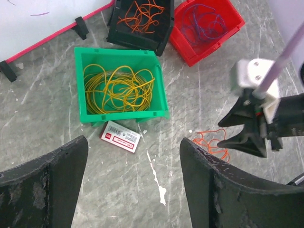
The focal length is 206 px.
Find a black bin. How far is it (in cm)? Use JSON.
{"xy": [163, 33], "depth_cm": 42.6}
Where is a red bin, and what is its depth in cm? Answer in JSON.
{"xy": [230, 19], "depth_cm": 50.4}
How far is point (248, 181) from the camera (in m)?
0.071
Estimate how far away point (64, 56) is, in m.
0.391
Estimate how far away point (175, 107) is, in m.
0.464
